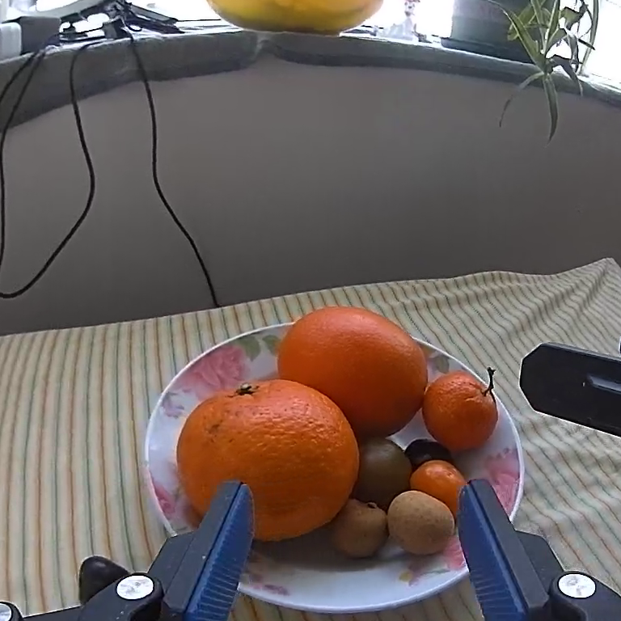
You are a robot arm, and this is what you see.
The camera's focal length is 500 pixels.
Prompt: If you moved each item into the custom-cut foam slot meant for the other, which would refuse to go in, the tangerine at (277, 437) or the rough tan round fruit at (421, 524)?
Response: the tangerine

Prompt: Which would take more copies to span the length of a table: the rough tan round fruit at (421, 524) or the tangerine at (277, 437)?
Response: the rough tan round fruit

Prompt: To reach the rough tan round fruit at (421, 524) from the image centre, should the gripper move away from or towards the image's left edge?
Response: away from

